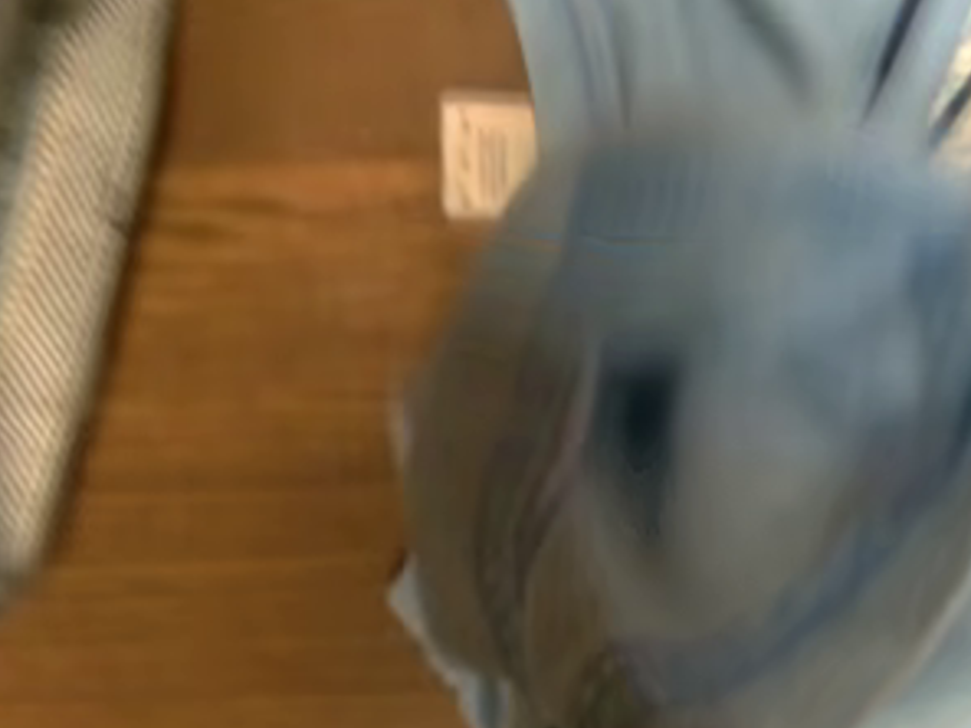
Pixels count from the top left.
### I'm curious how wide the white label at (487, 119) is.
21 mm

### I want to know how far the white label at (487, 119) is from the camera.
245 mm

